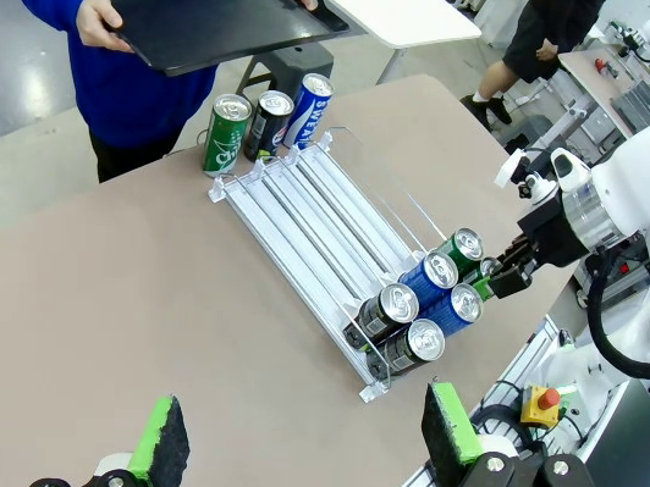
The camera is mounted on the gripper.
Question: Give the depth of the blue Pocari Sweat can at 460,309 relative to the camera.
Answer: 0.510 m.

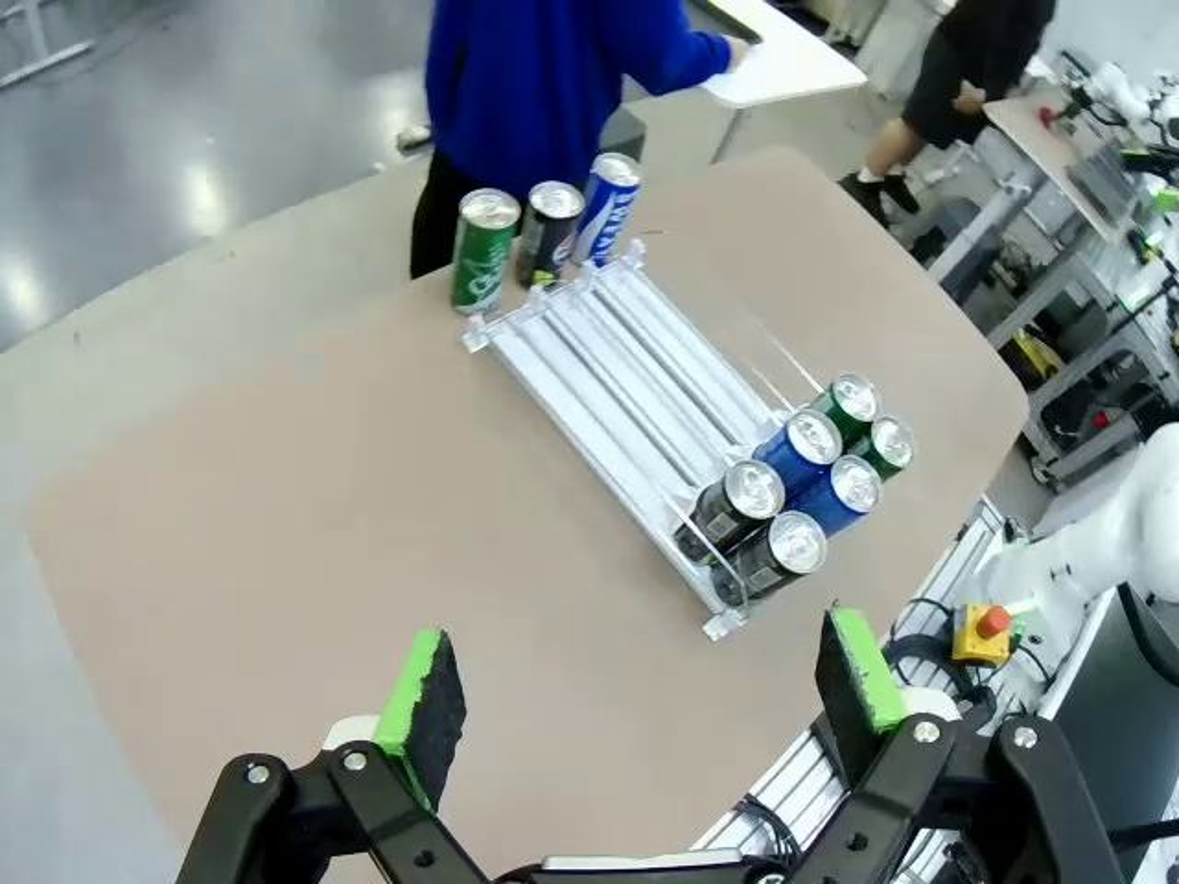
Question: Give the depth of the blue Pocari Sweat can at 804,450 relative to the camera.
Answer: 0.532 m.

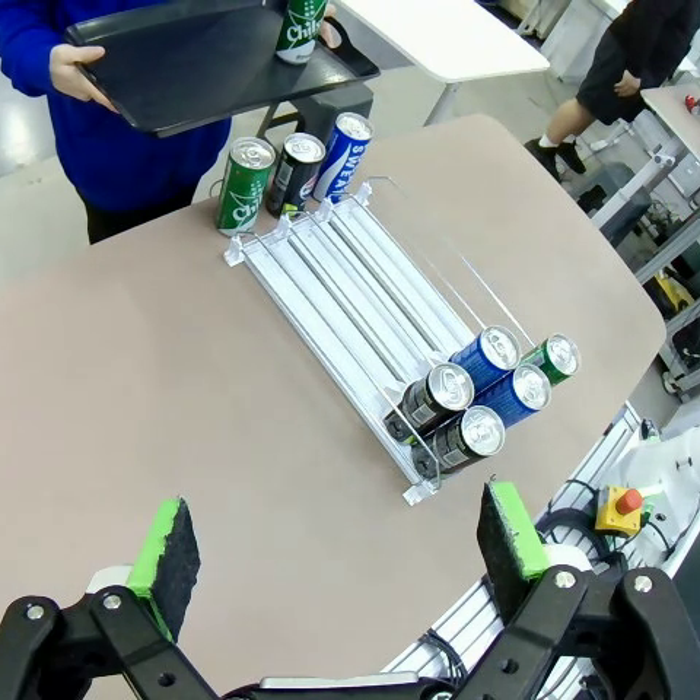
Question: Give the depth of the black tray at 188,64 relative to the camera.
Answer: 0.585 m.

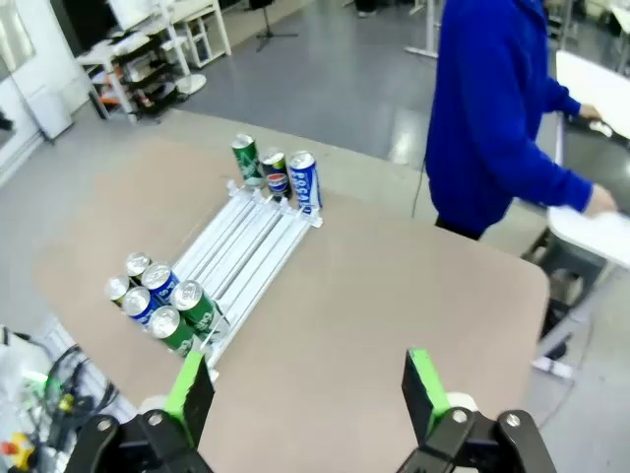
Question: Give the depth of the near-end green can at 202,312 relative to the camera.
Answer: 0.525 m.

